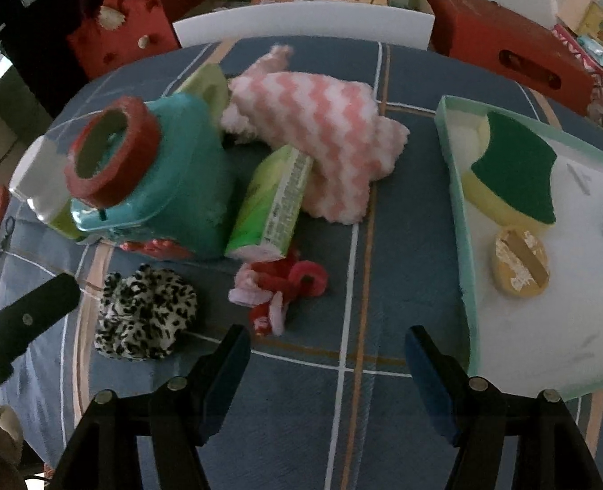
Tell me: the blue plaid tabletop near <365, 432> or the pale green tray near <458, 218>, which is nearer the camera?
the blue plaid tabletop
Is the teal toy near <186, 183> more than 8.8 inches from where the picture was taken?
no
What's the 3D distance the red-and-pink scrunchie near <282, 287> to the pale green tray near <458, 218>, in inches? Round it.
5 inches
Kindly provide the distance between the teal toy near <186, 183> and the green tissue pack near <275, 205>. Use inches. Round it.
2 inches
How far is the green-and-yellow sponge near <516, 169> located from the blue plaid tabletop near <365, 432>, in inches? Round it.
8 inches
